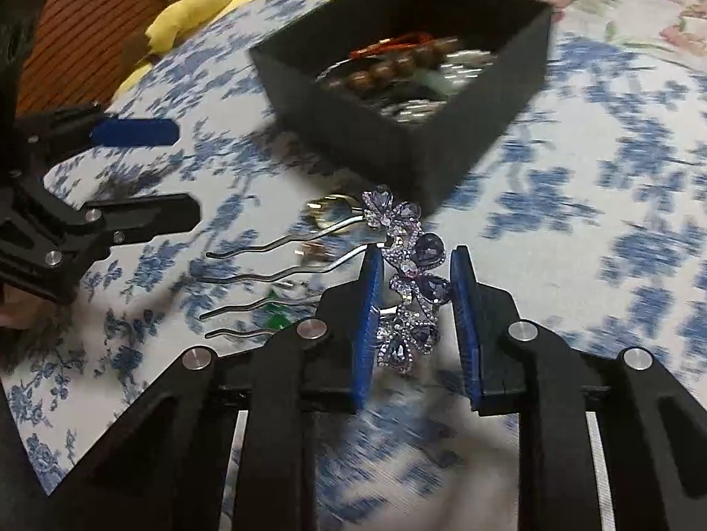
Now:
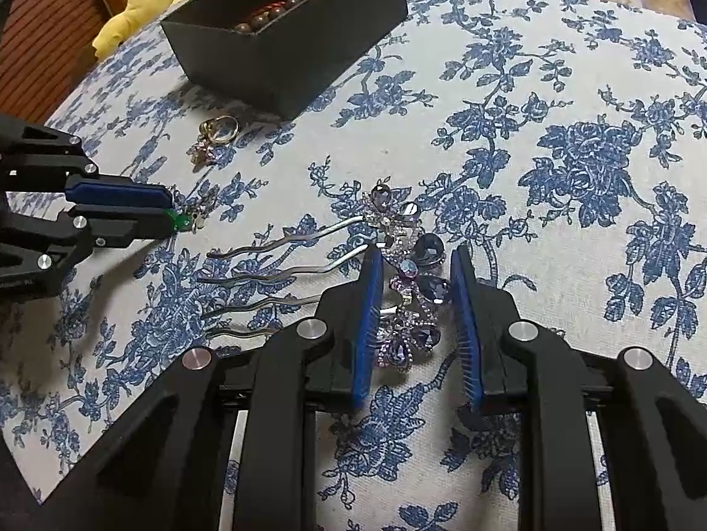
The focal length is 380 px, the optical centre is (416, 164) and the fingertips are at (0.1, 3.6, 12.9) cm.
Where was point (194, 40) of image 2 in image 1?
[285, 82]
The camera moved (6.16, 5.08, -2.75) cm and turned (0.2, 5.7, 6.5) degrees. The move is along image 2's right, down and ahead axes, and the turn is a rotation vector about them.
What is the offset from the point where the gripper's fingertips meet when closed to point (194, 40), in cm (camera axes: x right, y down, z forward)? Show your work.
Match in image 1: (285, 82)
Lens distortion: too large to triangulate
Depth ≈ 19.8 cm
Right of the camera ≈ -13.9 cm
Down from the camera ≈ -7.7 cm
Offset = (right, down, depth) − fingertips = (-13.9, -7.7, 19.8) − (0.1, 3.6, 12.9) = (-14.0, -11.3, 6.9) cm
Would closing now pinch that exact spot? no
